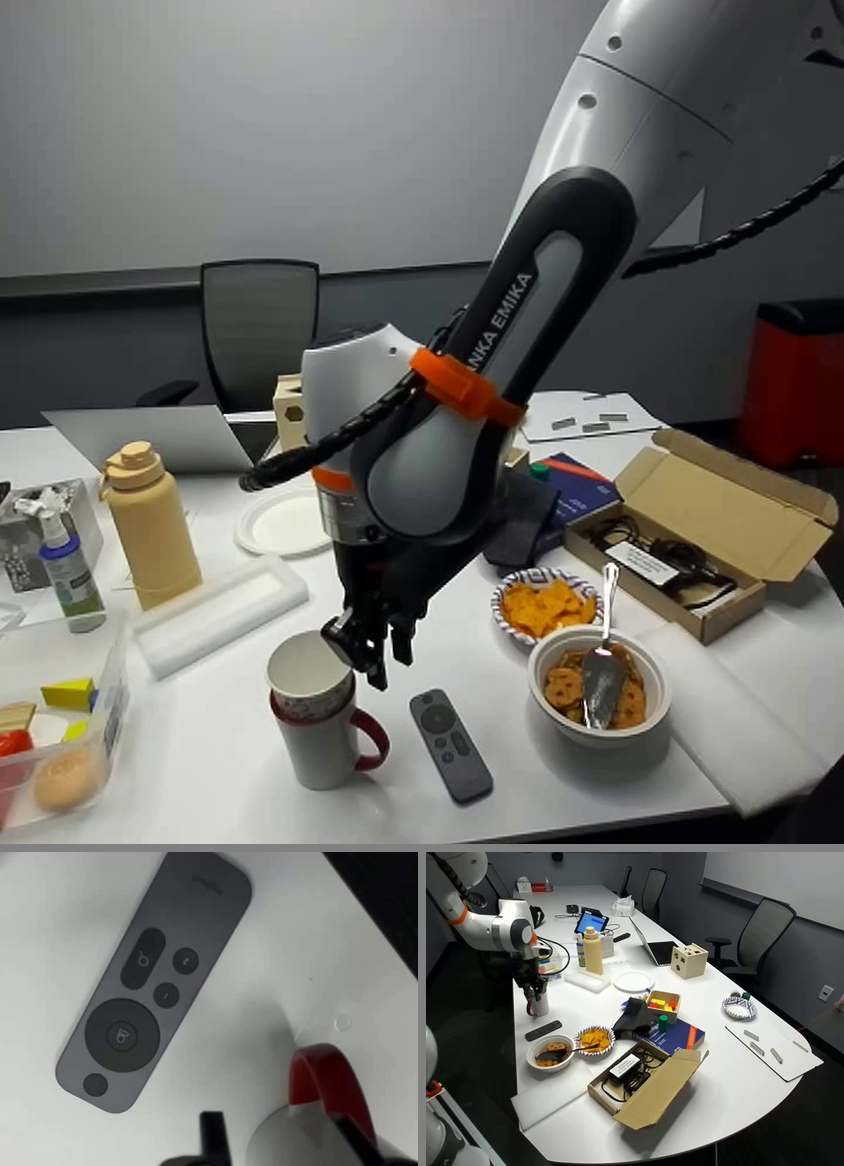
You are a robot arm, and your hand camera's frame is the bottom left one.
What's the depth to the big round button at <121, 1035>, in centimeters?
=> 28.0 cm
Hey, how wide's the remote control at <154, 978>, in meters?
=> 0.048 m
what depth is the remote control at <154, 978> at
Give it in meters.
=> 0.272 m
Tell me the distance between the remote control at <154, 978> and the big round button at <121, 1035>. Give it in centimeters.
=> 3.5 cm
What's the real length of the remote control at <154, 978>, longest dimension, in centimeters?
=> 14.5 cm
